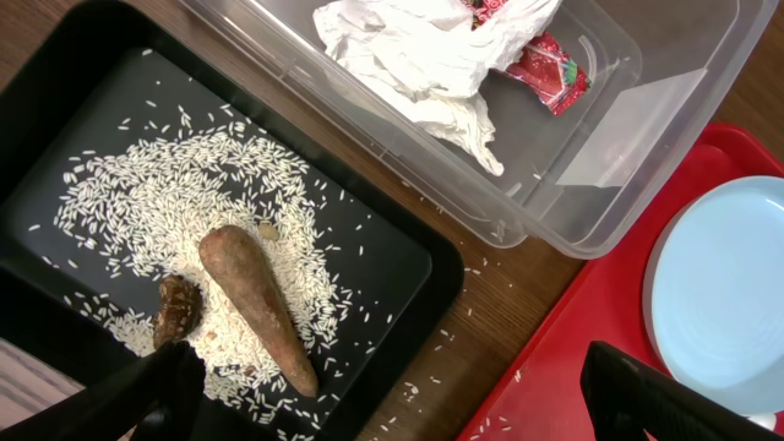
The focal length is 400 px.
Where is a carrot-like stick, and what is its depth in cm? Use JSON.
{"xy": [265, 305], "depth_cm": 24.1}
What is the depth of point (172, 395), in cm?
8.4
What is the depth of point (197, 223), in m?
0.258
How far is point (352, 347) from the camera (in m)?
0.277
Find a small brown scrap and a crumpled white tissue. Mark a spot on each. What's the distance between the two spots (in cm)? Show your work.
Small brown scrap: at (178, 305), depth: about 23.9 cm
Crumpled white tissue: at (417, 61), depth: about 25.2 cm
Gap in the image plane: about 21.0 cm
Depth gap = 25.2 - 23.9 = 1.3 cm
Straight-line distance = sqrt(gap in the image plane^2 + depth gap^2) = sqrt(21.0^2 + 1.3^2) = 21.0 cm
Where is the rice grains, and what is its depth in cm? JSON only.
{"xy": [161, 210], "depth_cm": 25.6}
